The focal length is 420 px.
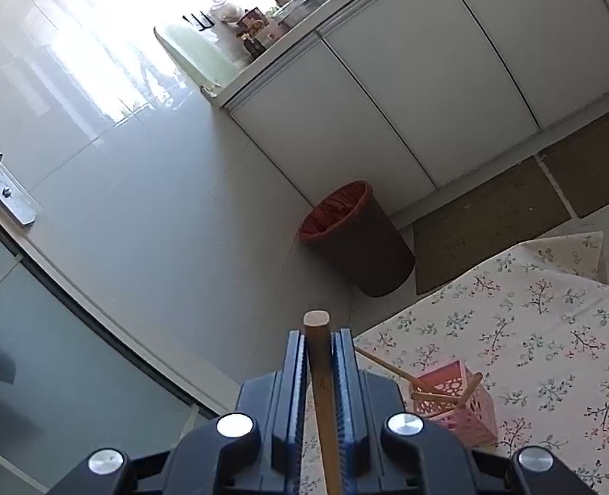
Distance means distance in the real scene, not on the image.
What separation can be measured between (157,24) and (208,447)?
147.3 centimetres

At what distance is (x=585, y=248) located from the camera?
60.5 centimetres

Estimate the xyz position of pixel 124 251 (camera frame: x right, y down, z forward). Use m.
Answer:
(-0.364, 0.009, 0.794)

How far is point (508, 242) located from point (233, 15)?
142.2 cm

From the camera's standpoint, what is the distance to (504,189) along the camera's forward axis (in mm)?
1211

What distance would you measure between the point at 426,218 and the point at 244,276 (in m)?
0.714

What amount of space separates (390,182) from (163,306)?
33.96 inches

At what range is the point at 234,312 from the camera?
96.5cm

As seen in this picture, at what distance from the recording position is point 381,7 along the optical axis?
3.335 feet

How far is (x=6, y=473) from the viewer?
0.356m

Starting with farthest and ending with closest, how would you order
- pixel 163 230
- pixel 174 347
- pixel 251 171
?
pixel 251 171
pixel 163 230
pixel 174 347

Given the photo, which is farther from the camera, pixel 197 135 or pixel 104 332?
pixel 197 135

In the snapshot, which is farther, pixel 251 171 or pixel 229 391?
pixel 251 171

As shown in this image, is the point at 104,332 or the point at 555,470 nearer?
the point at 555,470

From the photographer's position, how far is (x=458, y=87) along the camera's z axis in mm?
1113

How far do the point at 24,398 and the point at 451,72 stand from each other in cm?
125.1

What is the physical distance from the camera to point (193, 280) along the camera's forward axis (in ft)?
2.996

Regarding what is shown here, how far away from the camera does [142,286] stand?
79.6cm

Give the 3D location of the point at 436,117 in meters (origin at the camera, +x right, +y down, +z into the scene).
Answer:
(0.401, -0.395, 1.188)

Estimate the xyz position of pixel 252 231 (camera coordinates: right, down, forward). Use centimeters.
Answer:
(-14.3, -4.5, 115.7)

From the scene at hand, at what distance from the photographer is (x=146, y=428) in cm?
55.4

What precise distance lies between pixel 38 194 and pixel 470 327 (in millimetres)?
799

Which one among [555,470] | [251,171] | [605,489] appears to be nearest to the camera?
[555,470]
